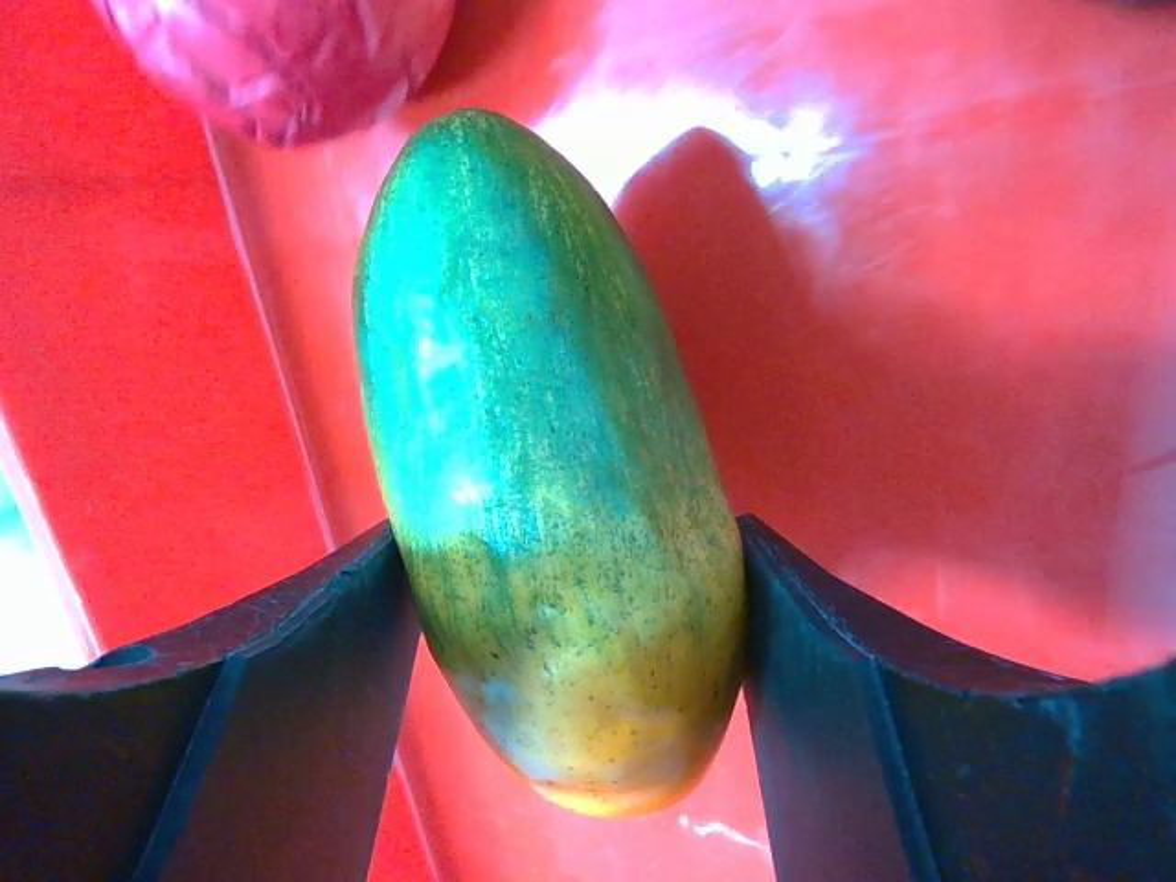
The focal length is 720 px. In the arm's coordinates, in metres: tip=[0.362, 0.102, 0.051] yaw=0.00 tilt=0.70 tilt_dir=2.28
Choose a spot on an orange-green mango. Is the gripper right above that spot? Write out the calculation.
Orange-green mango: pixel (541, 421)
Spot straight below the gripper: (576, 526)
Error right in the picture ≈ 0.016 m (measured parallel to the ground, though from here the point appears left of the landing spot)
Error up in the picture ≈ 0.036 m
Picture right, in the arm's axes = (cos(yaw), sin(yaw)) = (cos(0.00), sin(0.00)) = (1.000, 0.000)
Picture up, in the arm's axes = (-sin(yaw), cos(yaw)) = (0.000, 1.000)
Move = error right · picture right + error up · picture up = 0.016 · (1.000, 0.000) + 0.036 · (0.000, 1.000) = (0.016, 0.036) m
Goal = tip + move = (0.362, 0.102) + (0.016, 0.036) = (0.378, 0.138) m
Length of the move = √(0.016² + 0.036²) = 0.039 m
Lined up (within 0.02 m)? 0.039 ≥ 0.02, so no
